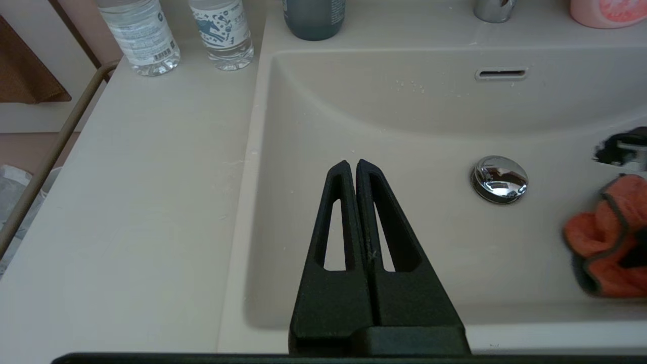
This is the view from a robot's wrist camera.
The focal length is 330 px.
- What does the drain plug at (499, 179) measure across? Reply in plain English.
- Around 6.8 cm, I'd say.
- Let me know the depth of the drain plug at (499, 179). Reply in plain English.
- Roughly 42.5 cm.
